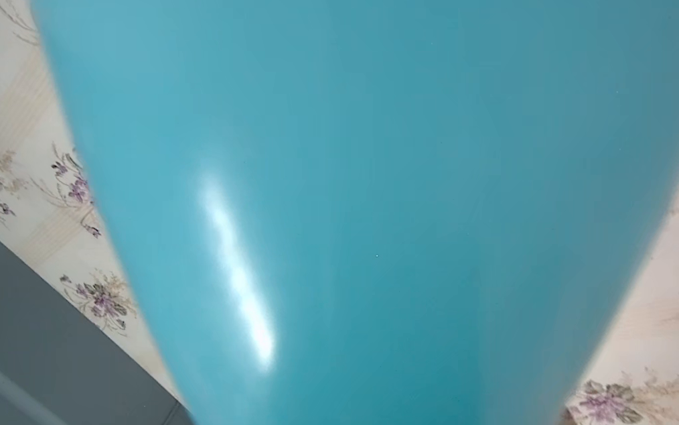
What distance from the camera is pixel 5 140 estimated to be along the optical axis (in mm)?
531

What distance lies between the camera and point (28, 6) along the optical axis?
0.41 metres

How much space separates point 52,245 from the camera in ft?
2.04

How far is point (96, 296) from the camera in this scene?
66.2 cm

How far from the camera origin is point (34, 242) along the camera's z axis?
2.089ft

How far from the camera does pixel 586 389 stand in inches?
17.23

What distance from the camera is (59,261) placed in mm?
644

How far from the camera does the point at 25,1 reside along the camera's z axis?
0.41m
